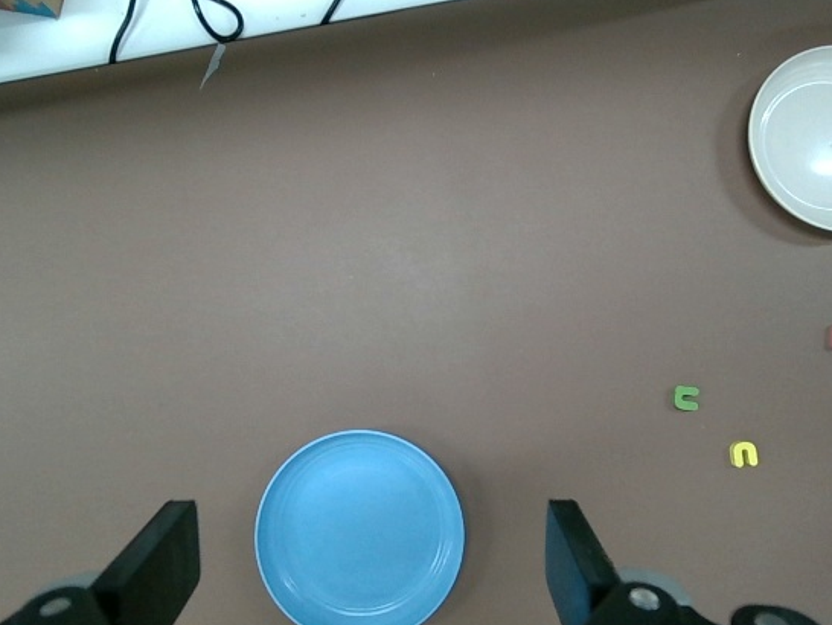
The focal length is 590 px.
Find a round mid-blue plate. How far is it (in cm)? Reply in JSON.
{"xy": [361, 525], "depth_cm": 57.3}
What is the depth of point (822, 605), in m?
0.570
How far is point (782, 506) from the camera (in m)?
0.580
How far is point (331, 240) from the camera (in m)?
0.607
